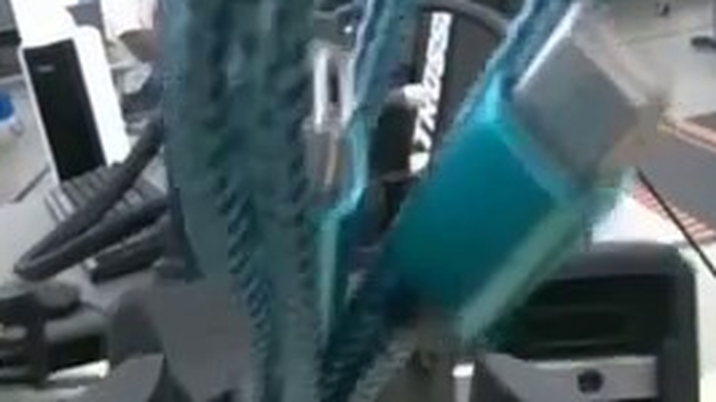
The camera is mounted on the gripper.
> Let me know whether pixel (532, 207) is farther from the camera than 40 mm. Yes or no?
Yes.
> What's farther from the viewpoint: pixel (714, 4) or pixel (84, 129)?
pixel (714, 4)
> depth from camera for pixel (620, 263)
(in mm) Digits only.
208
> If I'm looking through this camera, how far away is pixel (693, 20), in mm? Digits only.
5144
